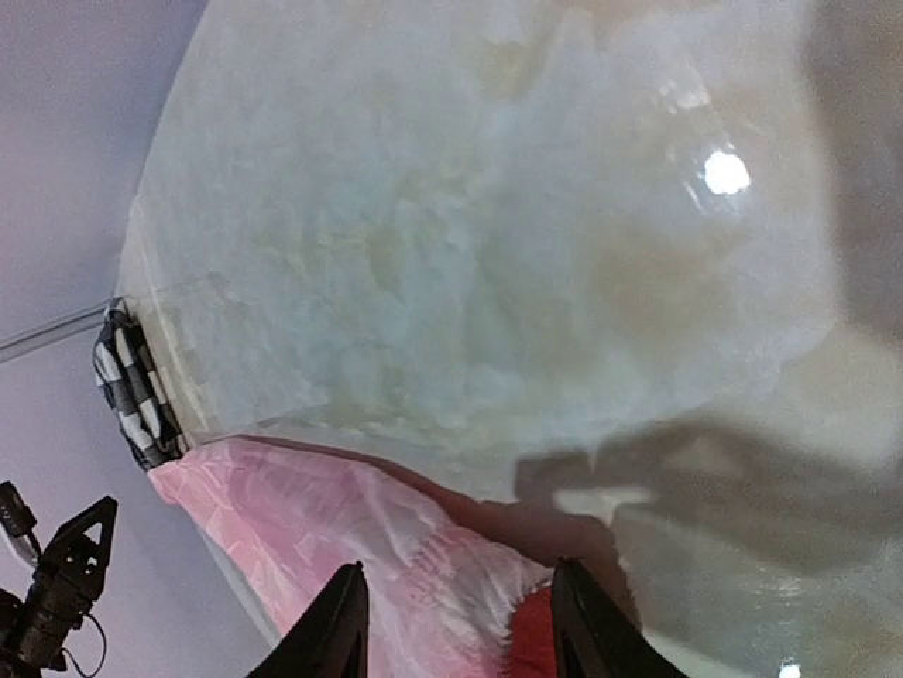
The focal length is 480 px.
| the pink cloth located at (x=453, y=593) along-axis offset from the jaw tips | 13 millimeters |
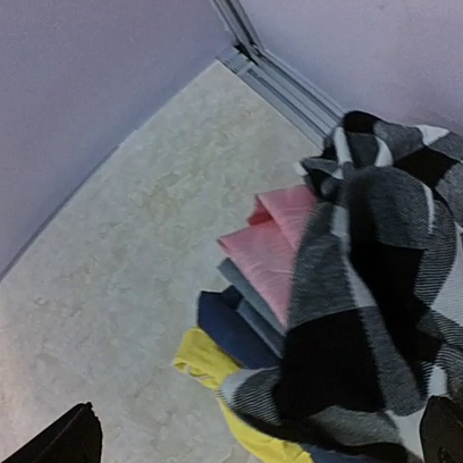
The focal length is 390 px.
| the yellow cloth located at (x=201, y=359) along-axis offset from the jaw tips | 174 millimeters |
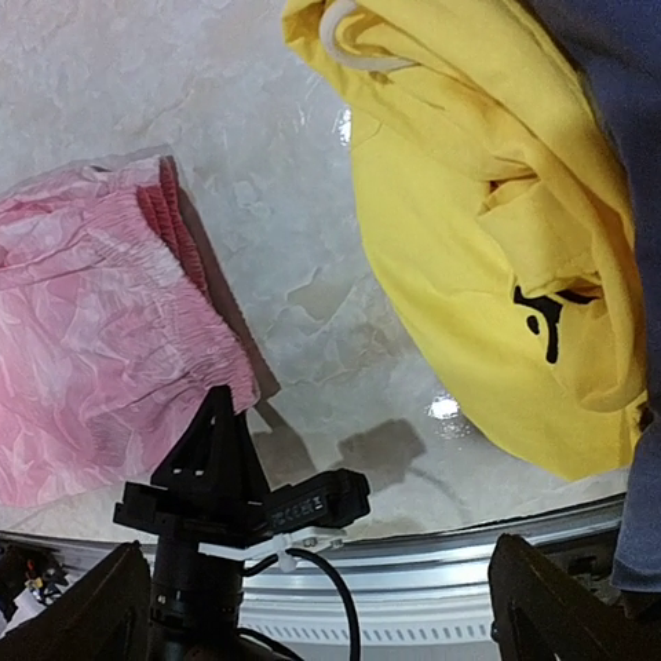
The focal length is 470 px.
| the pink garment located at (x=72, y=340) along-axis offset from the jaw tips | 250 millimeters |
